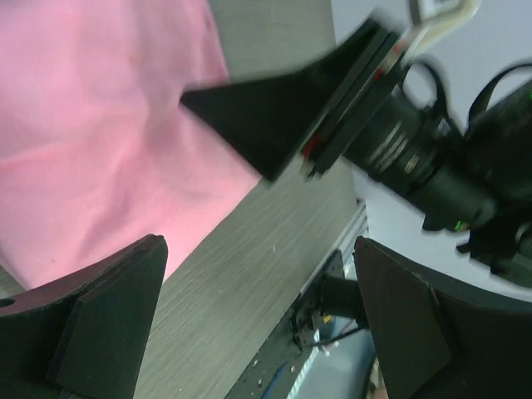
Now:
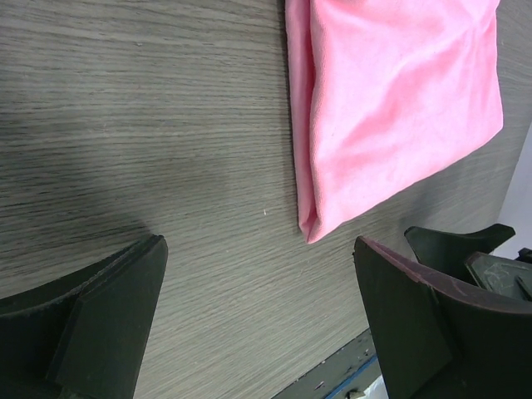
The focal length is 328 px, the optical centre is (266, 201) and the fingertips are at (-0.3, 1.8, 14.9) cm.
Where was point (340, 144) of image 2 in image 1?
[72, 261]
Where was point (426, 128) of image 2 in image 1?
[175, 198]
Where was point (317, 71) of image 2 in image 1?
out of view
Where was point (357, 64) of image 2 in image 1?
[41, 190]
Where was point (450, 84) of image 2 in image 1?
[189, 146]
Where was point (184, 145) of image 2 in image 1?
out of view
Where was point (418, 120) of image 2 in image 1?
[161, 196]
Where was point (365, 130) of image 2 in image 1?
[98, 233]
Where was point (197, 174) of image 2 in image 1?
out of view
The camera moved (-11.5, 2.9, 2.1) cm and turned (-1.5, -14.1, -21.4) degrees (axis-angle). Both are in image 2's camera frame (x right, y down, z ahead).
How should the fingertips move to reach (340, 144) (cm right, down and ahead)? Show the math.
Match in image 1: (72, 261)
Lens distortion: small
Corrected for the turn = (72, 261) rotated by (1.5, 14.1, 21.4) degrees = (162, 194)
Disparity in x = 162 - 340 = -178 px
Pixels from centre = 162 - 266 = -104 px
Depth = (focal length * move right - pixels from centre * move ahead) / disparity = (328 * (-11.5) - (-104) * 2.1) / (-178) = (-3772 - (-218.4)) / (-178) = -3553.6 / (-178) = 20.0 cm
Right of the camera = (x - centre x) * depth / focal length = (340 - 266) * 20.0 / 328 = 4.5 cm
Down from the camera = (y - centre y) * depth / focal length = (144 - 201) * 20.0 / 328 = -3.5 cm
Offset = (right, down, depth) - fingertips = (4.5, -3.5, 20.0) - (-0.3, 1.8, 14.9) = (4.8, -5.3, 5.1) cm
Would closing now pinch that exact spot? no
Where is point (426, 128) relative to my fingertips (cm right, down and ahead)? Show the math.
Match in image 1: (175, 198)
Lens distortion: small
Corrected for the turn = (175, 198) rotated by (1.5, 14.1, 21.4) degrees = (265, 173)
Disparity in x = 265 - 426 = -161 px
Pixels from centre = 265 - 266 = -1 px
Depth = (focal length * move right - pixels from centre * move ahead) / disparity = (328 * (-11.5) - (-1) * 2.1) / (-161) = (-3772 - (-2.1)) / (-161) = -3769.9 / (-161) = 23.4 cm
Right of the camera = (x - centre x) * depth / focal length = (426 - 266) * 23.4 / 328 = 11.4 cm
Down from the camera = (y - centre y) * depth / focal length = (128 - 201) * 23.4 / 328 = -5.2 cm
Offset = (right, down, depth) - fingertips = (11.4, -5.2, 23.4) - (-0.3, 1.8, 14.9) = (11.7, -7.0, 8.5) cm
Would closing now pinch that exact spot? no
